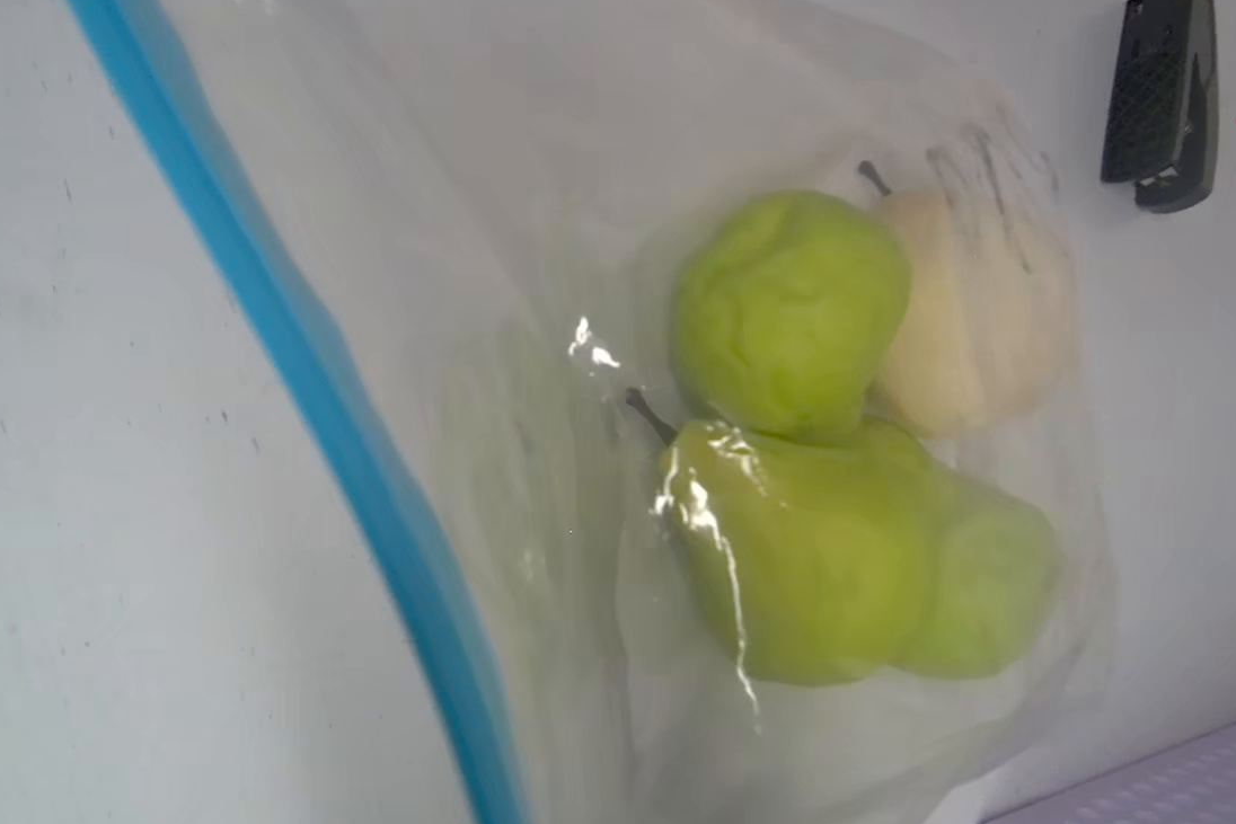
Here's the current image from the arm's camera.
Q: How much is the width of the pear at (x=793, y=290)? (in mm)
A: roughly 66 millimetres
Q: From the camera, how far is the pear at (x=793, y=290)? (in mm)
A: roughly 224 millimetres
